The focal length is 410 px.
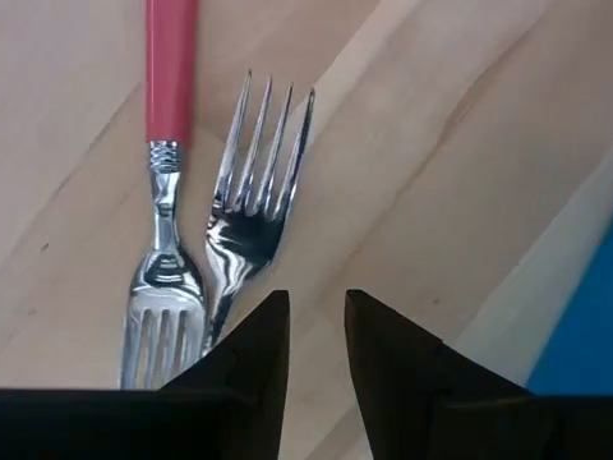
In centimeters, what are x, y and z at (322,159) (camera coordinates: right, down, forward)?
(0.5, -2.4, 14.3)

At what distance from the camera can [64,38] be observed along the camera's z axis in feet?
0.439

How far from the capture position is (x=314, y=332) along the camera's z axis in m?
0.145

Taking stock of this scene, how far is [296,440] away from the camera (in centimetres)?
14.5

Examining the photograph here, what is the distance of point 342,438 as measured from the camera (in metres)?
0.147

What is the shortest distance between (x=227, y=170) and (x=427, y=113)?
0.071 metres

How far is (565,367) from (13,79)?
0.707 feet

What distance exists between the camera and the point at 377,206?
0.478 feet

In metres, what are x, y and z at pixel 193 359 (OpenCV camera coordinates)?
(-0.039, 0.045, 0.141)

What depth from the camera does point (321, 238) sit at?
14.4 centimetres

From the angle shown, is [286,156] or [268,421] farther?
[286,156]

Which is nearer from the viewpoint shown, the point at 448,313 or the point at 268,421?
the point at 268,421

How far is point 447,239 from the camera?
0.486 feet

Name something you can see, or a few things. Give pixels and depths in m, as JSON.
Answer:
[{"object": "red-handled fork", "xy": [169, 152], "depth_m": 0.133}]

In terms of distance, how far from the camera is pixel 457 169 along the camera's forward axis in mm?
148

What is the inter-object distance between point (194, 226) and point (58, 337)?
6.2cm

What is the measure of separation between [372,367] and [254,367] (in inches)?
1.14
